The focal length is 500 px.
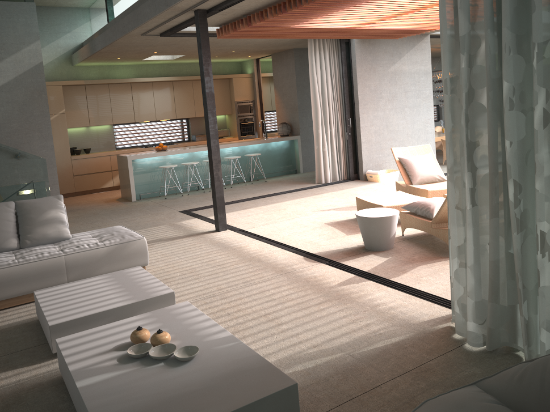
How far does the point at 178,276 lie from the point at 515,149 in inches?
137

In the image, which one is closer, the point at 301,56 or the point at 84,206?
the point at 84,206

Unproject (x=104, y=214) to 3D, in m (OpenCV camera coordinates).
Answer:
(-2.97, 0.14, 8.84)

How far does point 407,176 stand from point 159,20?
4359 mm

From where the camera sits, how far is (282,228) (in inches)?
269

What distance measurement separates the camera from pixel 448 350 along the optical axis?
3.23m

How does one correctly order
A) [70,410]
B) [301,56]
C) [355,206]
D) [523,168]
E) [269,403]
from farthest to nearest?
1. [301,56]
2. [355,206]
3. [70,410]
4. [523,168]
5. [269,403]

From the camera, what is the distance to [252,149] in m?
11.4

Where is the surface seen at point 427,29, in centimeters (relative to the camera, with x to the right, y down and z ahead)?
(271, -314, 863)

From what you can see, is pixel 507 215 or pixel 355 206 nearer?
pixel 507 215

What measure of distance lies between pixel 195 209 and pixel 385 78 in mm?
4821

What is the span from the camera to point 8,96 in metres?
8.57

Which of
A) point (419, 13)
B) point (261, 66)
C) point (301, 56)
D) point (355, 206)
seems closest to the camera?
point (419, 13)

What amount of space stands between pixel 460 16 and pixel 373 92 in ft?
24.0

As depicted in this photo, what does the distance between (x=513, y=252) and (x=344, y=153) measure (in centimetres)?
757

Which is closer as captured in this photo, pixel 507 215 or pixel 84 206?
pixel 507 215

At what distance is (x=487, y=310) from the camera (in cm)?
312

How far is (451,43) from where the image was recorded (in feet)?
9.84

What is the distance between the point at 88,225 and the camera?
803cm

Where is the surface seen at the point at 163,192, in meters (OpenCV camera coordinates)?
(-2.30, -0.29, 10.43)

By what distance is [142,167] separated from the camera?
10122 millimetres

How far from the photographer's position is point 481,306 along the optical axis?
3.16m

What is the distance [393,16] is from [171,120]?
7.50 meters
